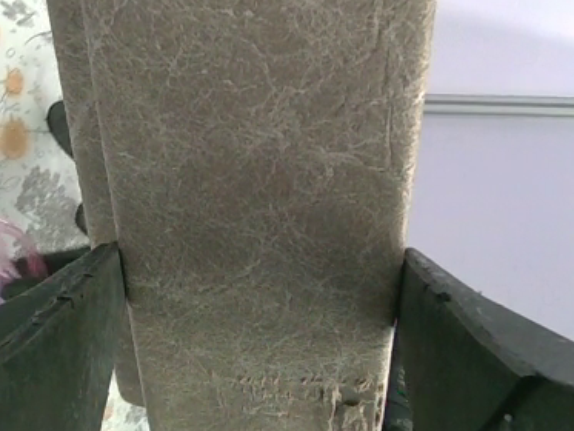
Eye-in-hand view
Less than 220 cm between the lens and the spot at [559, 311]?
yep

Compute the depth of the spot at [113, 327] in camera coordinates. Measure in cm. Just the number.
12.9

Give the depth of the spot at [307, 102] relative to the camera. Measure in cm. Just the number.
11.5

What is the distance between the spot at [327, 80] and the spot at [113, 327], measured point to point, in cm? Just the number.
6.9

